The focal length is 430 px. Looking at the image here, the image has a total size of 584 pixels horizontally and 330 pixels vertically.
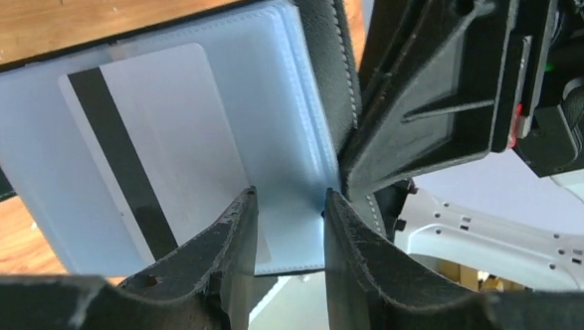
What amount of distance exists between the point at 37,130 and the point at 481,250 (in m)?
0.423

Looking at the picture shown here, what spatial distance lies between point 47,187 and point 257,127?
81mm

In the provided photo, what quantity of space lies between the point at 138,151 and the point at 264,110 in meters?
0.046

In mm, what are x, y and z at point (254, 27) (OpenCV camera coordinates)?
(-10, -38, 116)

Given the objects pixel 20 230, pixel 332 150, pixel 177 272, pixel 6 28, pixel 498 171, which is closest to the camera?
pixel 177 272

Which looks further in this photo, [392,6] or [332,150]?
[392,6]

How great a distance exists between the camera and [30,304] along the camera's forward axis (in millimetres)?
33

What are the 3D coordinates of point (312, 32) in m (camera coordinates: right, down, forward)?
(0.006, -0.039, 0.125)

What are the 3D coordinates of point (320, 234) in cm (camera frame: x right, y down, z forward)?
(1.0, 2.3, 14.8)

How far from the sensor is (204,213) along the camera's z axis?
5.88 inches

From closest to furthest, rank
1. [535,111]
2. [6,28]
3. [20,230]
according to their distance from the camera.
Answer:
[535,111] < [6,28] < [20,230]

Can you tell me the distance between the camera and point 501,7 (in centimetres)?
16.0

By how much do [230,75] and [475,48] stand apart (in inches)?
4.13

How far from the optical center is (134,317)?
40 mm

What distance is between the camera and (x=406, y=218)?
18.55 inches

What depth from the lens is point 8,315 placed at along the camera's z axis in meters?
0.033

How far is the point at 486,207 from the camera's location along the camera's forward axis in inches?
29.78

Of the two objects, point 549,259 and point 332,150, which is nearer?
point 332,150

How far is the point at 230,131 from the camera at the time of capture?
133 mm

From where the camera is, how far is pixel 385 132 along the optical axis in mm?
149

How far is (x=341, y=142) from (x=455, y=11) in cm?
6.6

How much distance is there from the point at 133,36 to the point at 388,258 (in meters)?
0.094

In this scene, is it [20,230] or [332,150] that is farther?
[20,230]
